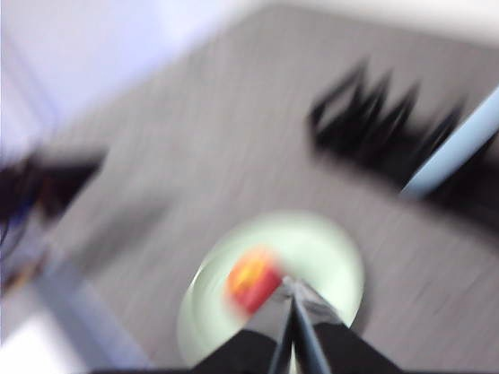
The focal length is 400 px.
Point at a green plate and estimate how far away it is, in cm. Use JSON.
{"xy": [313, 247], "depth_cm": 51.1}
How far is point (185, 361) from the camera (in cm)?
43.9
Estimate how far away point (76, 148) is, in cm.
73.2
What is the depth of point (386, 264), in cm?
47.9
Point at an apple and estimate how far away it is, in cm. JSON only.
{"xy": [252, 277], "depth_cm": 42.0}
